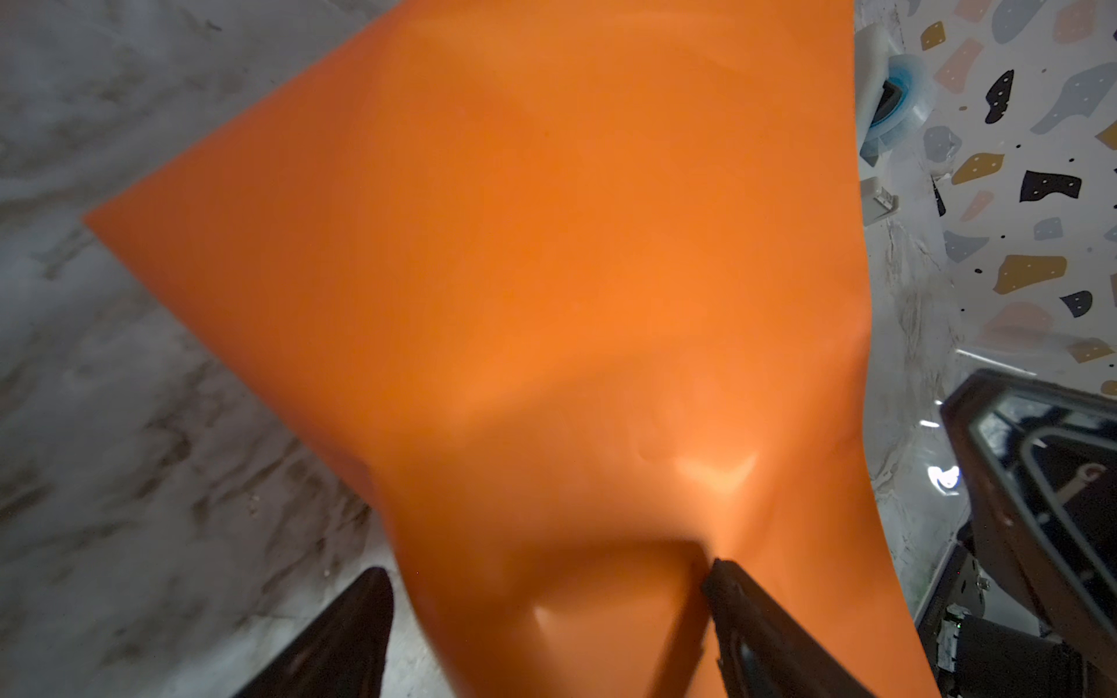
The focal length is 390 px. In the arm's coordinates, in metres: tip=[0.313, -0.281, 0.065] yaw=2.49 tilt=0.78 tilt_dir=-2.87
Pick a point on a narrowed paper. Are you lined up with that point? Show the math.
Narrowed paper: at (543, 271)
Going straight down, the gripper lands at: (552, 584)
Error right in the picture: about -0.017 m
Error up in the picture: about 0.064 m
Picture right, in the arm's axes = (cos(yaw), sin(yaw)) = (cos(2.49), sin(2.49)) = (-0.795, 0.606)
Picture up, in the arm's axes = (-sin(yaw), cos(yaw)) = (-0.606, -0.795)
Move = error right * picture right + error up * picture up = -0.017 * (-0.795, 0.606) + 0.064 * (-0.606, -0.795) = (-0.025, -0.061) m
Goal = tip + move = (0.313, -0.281) + (-0.025, -0.061) = (0.288, -0.342) m
Length of the move = sqrt((-0.025)^2 + (-0.061)^2) = 0.066 m
Lined up (within 0.02 m)? 0.066 >= 0.02, so no
